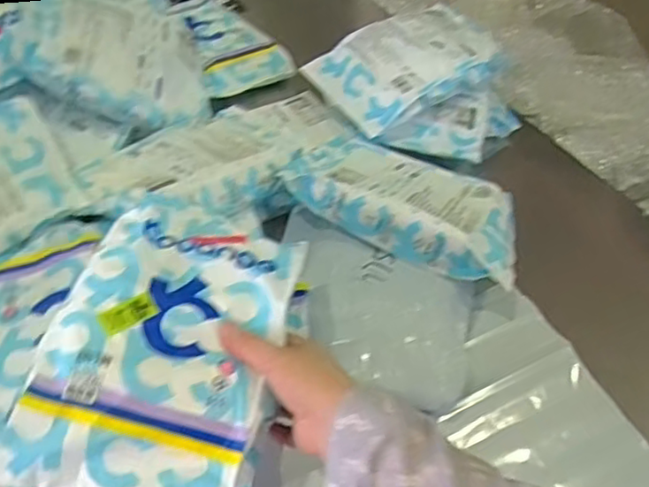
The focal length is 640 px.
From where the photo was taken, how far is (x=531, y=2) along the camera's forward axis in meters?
2.423

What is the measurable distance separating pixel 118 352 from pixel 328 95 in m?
0.520

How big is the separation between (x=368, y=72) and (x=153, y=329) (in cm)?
51.5

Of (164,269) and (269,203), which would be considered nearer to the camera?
(164,269)

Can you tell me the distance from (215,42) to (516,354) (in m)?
0.672

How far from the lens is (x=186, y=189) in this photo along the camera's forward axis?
0.688 meters

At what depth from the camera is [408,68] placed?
85.7cm

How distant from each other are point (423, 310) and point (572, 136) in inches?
52.29

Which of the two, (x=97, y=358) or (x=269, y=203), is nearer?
(x=97, y=358)

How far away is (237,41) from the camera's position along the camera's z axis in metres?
1.038

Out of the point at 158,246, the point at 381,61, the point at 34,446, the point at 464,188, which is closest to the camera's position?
the point at 34,446

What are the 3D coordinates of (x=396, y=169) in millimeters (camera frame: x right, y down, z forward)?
(91, -94, 800)

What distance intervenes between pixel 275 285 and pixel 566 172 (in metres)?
0.671

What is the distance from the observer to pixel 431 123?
866 millimetres

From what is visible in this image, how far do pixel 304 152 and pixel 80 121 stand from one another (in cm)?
29.4

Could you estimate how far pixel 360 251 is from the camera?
0.709 meters

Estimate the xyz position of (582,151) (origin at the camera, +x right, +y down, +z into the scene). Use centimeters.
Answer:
(72.2, -25.8, 177.0)

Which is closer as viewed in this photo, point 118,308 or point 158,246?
point 118,308

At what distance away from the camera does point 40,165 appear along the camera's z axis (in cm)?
71.1

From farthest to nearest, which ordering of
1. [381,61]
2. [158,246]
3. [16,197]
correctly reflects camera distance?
[381,61] > [16,197] > [158,246]

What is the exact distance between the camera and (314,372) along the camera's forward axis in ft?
1.568

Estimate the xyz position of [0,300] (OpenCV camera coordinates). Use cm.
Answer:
(-31.3, 5.5, 62.0)

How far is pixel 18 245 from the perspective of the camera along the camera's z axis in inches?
26.61
